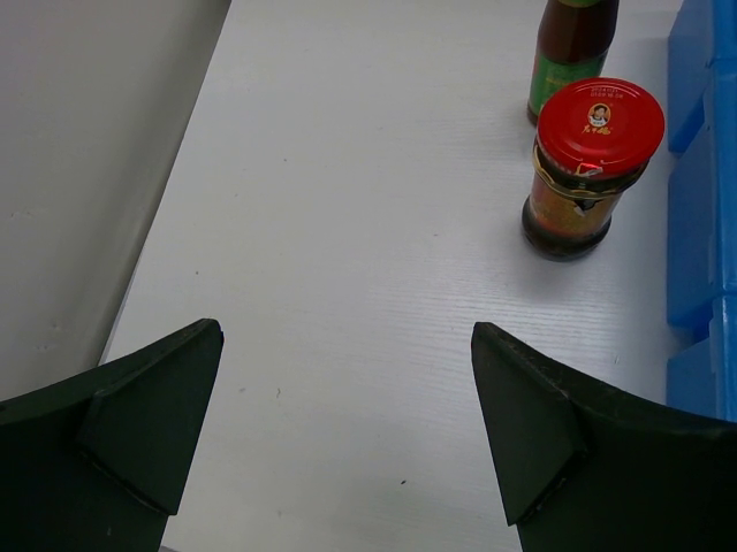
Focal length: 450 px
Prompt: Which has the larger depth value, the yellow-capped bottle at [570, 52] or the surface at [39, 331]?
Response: surface at [39, 331]

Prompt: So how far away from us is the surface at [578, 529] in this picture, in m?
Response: 0.08

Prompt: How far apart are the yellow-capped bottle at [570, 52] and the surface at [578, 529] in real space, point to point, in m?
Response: 0.34

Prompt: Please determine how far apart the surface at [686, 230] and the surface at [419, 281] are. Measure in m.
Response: 0.20

